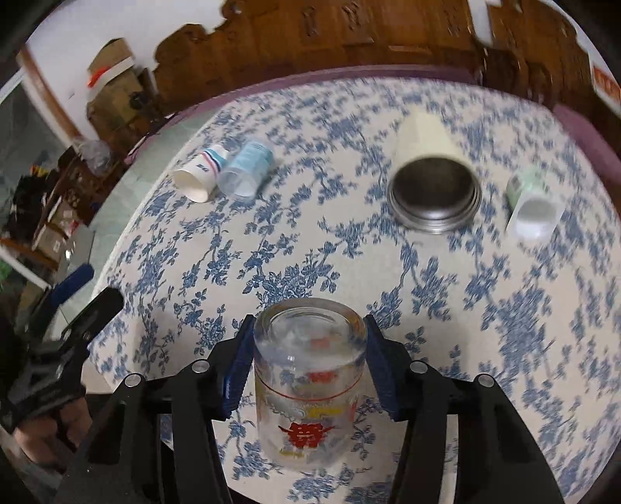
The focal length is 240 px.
> Find out if the worktop seen at (427, 310) is farther than 30 cm from the camera
Answer yes or no.
No.
> please estimate depth for the point at (437, 245)
I need it in cm.
21.2
